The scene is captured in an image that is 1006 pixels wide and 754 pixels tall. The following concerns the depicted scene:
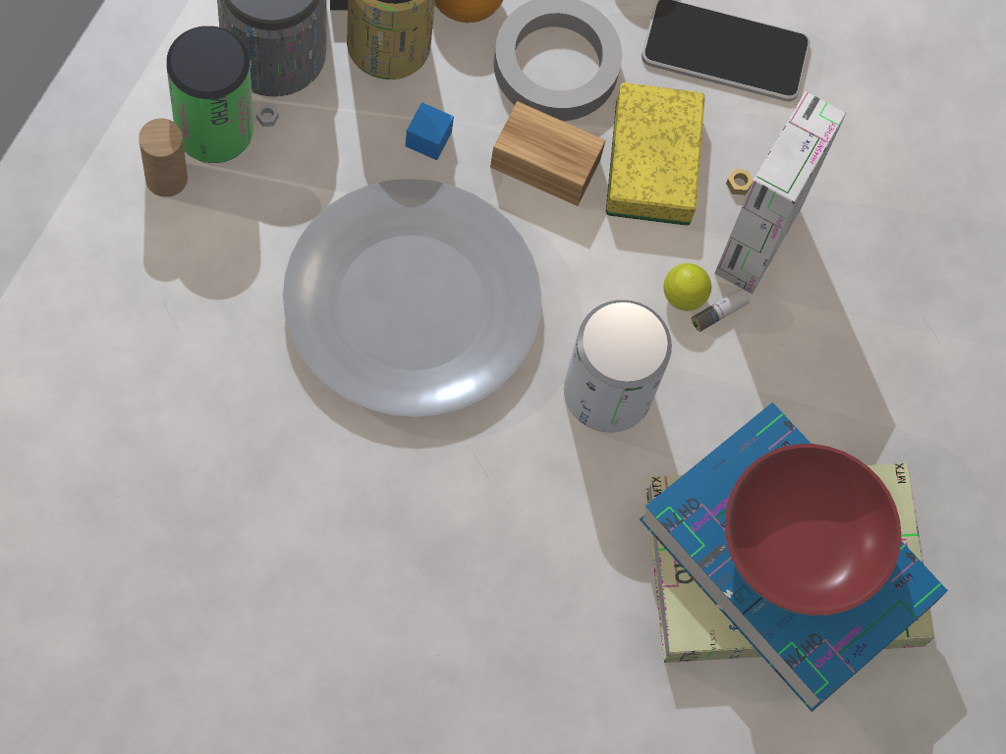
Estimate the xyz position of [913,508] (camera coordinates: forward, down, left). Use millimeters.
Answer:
(1770, 105, -328)

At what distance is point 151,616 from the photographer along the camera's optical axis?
1.720m

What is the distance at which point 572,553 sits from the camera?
1.766 m

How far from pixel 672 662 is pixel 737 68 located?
533mm

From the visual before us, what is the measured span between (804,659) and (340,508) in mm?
384

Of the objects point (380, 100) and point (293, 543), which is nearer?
point (293, 543)

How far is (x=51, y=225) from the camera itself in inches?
72.14

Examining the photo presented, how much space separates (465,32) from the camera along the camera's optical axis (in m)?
1.929

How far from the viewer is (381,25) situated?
71.46 inches

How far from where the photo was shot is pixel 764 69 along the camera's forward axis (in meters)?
1.930

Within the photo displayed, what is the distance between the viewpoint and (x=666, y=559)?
1.738 m

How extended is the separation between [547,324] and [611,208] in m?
0.115

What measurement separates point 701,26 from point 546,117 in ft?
0.599

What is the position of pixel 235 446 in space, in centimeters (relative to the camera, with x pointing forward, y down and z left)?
(177.6, 5.6, 21.5)

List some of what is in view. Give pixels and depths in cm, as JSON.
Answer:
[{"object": "bowl", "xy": [812, 529], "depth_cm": 171.5}, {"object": "phone", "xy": [726, 49], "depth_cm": 193.4}]

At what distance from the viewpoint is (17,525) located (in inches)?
68.43

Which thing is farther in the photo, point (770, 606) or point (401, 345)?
point (401, 345)
